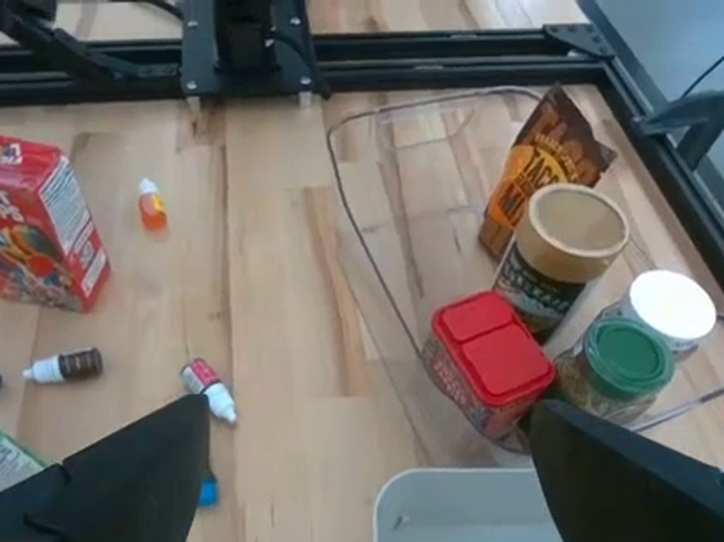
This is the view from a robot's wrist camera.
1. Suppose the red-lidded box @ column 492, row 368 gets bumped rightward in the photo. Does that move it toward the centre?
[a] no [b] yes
[a] no
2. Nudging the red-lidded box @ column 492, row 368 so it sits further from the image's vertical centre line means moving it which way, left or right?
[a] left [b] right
[b] right
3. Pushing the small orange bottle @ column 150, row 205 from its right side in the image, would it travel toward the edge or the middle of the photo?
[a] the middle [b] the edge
[b] the edge
